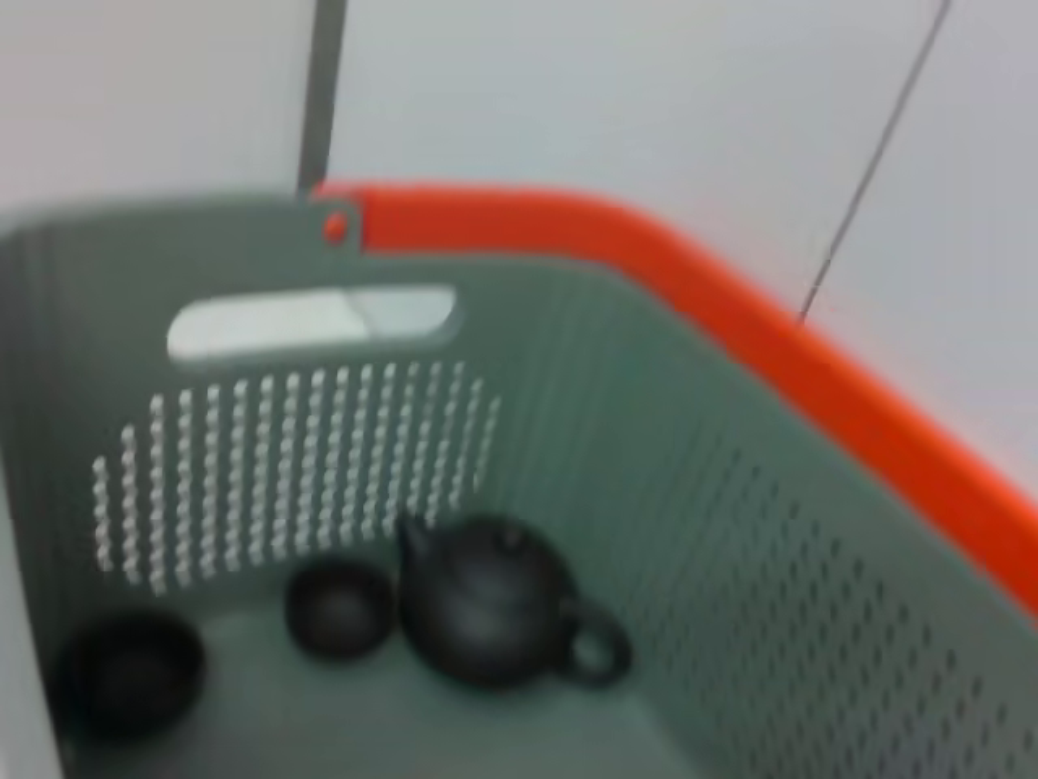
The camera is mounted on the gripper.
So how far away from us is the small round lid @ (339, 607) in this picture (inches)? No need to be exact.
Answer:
17 inches
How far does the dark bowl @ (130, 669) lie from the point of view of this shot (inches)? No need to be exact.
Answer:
15 inches
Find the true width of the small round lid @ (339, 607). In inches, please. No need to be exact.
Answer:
2 inches
